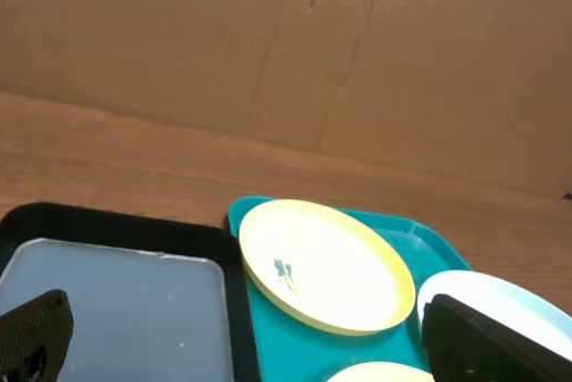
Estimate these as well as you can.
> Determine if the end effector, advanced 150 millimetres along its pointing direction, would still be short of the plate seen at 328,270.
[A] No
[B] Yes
B
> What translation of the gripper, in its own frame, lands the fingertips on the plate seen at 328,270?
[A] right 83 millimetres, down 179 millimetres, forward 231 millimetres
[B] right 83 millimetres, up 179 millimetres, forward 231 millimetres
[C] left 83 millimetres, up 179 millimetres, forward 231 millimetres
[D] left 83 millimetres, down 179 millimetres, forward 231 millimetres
A
